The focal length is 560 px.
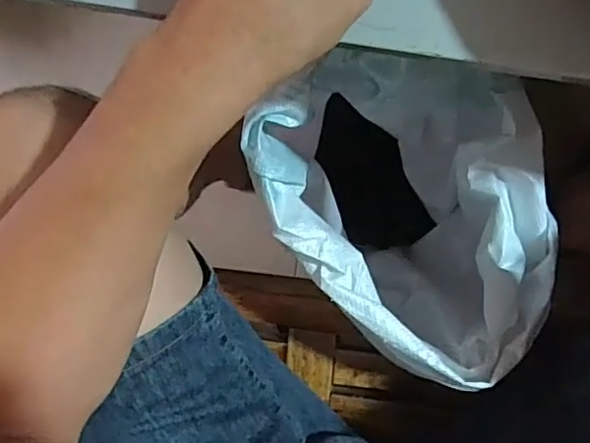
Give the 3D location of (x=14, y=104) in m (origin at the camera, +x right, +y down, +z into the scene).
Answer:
(-0.166, -0.069, 0.344)

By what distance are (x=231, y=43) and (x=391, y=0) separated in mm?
96

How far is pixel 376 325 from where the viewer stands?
42.0 centimetres

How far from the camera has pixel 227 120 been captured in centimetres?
25.3

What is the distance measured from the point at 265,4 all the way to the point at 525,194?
344mm

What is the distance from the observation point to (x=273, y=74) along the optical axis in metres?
0.247

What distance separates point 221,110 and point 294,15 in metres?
0.050

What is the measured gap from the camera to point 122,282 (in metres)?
0.283

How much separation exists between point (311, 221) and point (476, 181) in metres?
0.163

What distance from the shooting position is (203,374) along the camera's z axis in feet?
1.277

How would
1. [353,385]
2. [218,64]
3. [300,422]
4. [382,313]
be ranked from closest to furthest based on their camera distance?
[218,64] < [382,313] < [300,422] < [353,385]

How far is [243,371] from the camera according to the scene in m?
0.425

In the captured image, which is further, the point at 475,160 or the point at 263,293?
the point at 263,293

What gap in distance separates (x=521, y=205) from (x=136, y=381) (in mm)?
350

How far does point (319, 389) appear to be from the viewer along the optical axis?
55.7cm

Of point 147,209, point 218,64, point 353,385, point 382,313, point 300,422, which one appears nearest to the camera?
point 218,64

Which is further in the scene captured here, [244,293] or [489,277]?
[244,293]

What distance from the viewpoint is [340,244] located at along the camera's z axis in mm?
431

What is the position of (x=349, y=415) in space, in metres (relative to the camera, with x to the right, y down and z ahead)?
(0.054, 0.191, 0.552)

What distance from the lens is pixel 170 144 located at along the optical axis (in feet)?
0.800

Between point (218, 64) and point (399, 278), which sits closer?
point (218, 64)

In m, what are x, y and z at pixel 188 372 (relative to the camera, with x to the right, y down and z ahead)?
(-0.071, 0.101, 0.381)

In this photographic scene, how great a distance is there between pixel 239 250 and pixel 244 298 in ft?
1.137
